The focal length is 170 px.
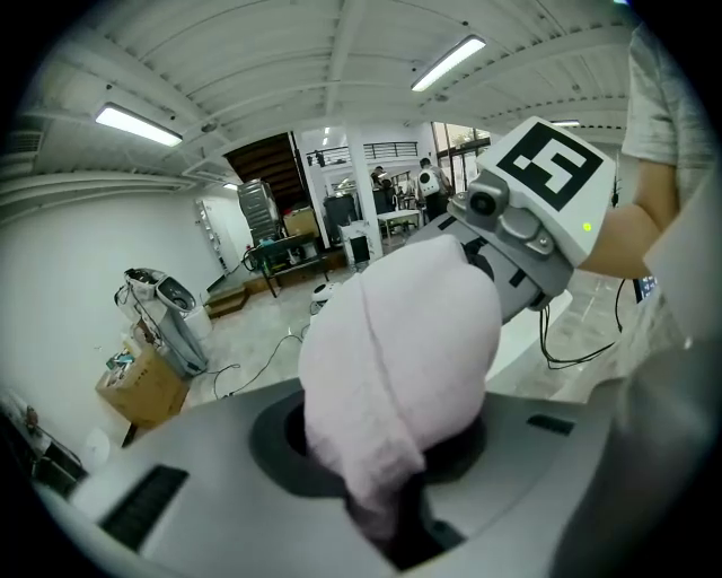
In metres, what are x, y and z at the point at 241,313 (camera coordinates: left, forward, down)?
(2.038, 2.514, 0.411)

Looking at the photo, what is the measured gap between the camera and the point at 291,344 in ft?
5.521

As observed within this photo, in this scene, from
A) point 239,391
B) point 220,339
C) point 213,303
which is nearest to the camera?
point 239,391

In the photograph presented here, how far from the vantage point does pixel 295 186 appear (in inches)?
151.30

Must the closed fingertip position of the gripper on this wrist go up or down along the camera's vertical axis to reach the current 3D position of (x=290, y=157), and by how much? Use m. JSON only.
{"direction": "up", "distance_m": 2.851}

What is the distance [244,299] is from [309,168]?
2790mm

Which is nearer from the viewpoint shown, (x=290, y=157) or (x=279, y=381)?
(x=279, y=381)

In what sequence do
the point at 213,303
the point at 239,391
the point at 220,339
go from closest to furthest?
the point at 239,391, the point at 220,339, the point at 213,303

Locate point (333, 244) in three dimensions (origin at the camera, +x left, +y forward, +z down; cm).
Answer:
(62.5, 351.8, -94.6)

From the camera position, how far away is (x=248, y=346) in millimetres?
1755

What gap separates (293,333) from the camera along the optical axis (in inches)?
72.37

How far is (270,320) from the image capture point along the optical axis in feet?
7.164

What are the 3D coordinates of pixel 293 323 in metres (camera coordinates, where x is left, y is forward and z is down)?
(0.857, 2.013, 0.429)

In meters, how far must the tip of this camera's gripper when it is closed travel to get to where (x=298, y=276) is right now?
3.417

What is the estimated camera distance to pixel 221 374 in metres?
1.395

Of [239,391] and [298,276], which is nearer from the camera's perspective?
[239,391]

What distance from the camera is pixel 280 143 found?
2.553 meters

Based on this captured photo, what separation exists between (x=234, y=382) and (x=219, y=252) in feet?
12.819

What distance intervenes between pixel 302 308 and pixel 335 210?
6.937ft

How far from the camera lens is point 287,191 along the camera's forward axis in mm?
3847

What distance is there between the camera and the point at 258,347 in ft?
5.658

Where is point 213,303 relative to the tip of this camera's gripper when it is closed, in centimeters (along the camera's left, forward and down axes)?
(294.0, 261.4, 22.5)

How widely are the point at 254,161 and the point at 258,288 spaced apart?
2660 millimetres

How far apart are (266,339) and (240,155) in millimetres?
3459

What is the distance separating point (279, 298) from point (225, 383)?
1616 millimetres
